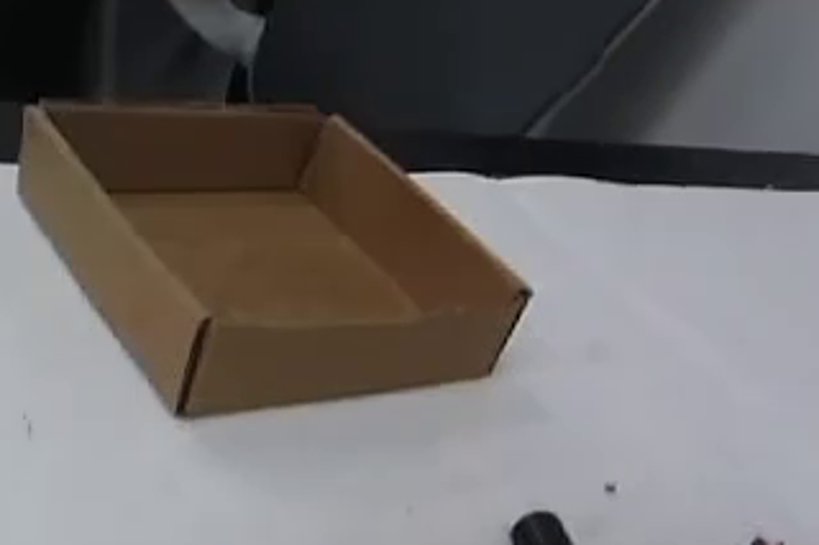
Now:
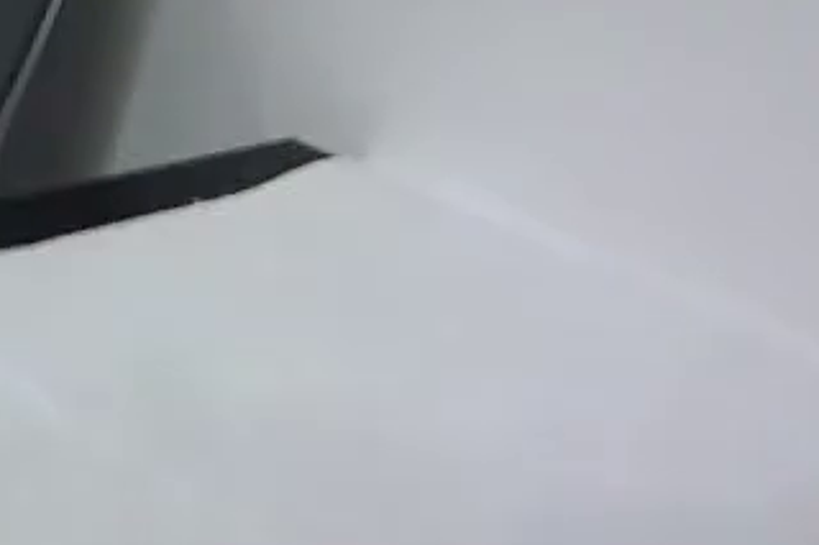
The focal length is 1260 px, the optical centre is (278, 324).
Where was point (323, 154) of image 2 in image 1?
out of view
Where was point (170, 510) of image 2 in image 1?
[759, 420]
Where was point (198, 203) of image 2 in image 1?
[773, 189]
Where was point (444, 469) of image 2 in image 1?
out of view
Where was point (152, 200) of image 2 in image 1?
[732, 176]
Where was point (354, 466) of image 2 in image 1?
out of view
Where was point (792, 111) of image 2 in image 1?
out of view
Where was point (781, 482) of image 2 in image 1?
out of view
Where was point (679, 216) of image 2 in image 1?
out of view
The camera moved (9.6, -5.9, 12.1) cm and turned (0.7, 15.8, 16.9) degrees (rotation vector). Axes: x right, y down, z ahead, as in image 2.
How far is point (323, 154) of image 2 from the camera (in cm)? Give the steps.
Same point in image 1: out of view, so can't triangulate
Depth ≈ 85.4 cm
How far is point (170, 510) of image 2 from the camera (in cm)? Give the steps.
Same point in image 1: (759, 420)
Lens distortion: small
Without the rotation = (759, 420) rotated by (-0.7, -15.8, -16.9) degrees = (404, 343)
Shift in x = 404 - 170 = 234 px
Pixels from centre = 404 - 278 = 126 px
Depth = (focal length · move right - pixels from centre · move ahead) / shift = (1260 · 9.6 - 126 · 12.1) / 234 = (12096 - 1524.6) / 234 = 10571.4 / 234 = 45.2 cm
